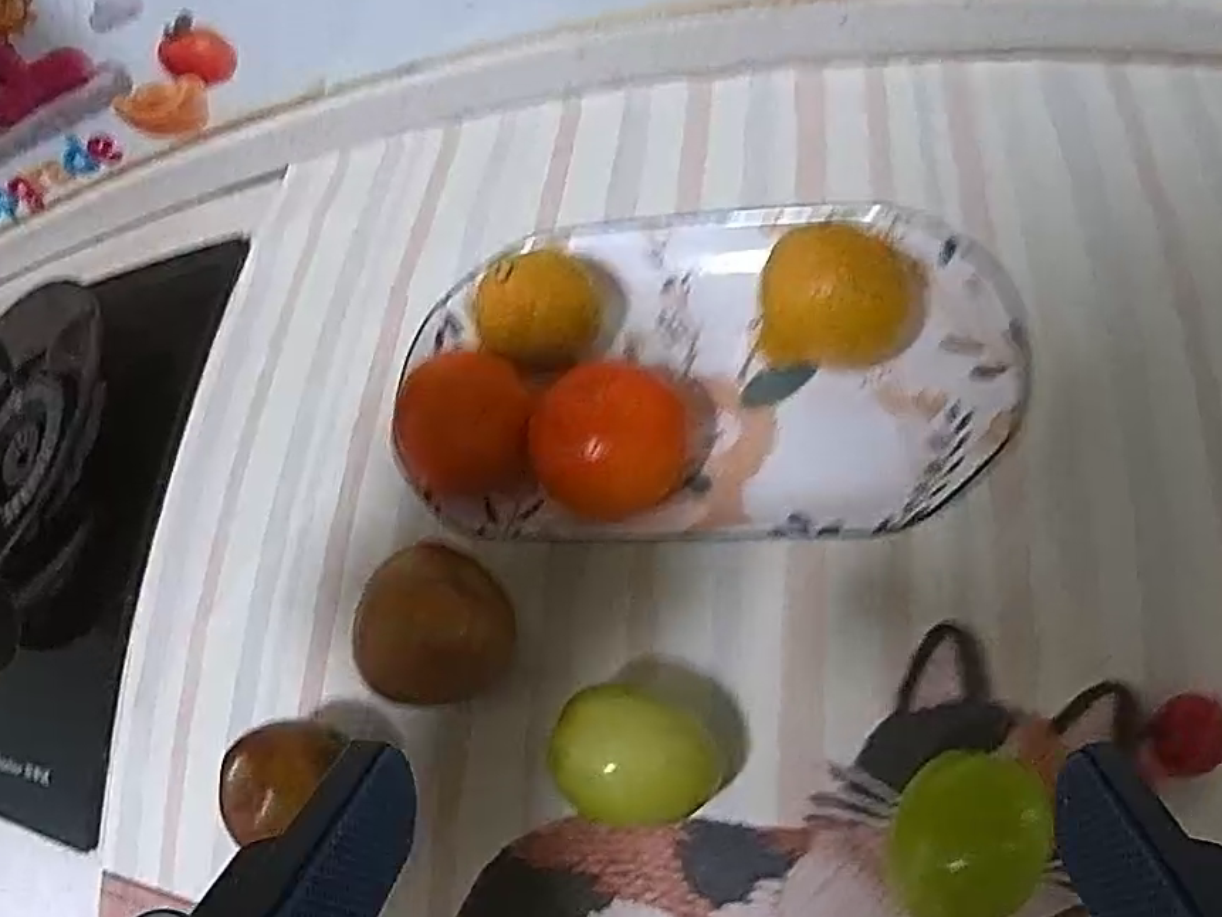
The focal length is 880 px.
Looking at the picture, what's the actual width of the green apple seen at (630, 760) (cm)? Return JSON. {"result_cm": 5.8}
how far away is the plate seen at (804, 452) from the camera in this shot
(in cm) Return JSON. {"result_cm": 35.7}
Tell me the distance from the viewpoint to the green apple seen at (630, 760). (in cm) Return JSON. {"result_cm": 28.2}
